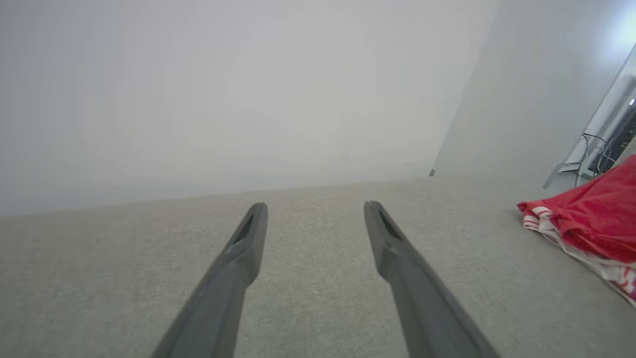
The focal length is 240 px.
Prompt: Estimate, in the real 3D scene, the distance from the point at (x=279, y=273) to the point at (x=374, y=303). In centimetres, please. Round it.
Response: 8 centimetres

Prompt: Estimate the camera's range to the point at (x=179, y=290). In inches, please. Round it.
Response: I'd estimate 7 inches.

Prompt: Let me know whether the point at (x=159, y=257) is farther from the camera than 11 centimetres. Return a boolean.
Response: true

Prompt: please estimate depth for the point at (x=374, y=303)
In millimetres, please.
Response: I'd estimate 194 millimetres.

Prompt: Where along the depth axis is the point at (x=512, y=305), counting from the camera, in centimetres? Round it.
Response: Estimated at 21 centimetres.

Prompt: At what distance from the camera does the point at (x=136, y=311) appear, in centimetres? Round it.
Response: 17 centimetres or so.

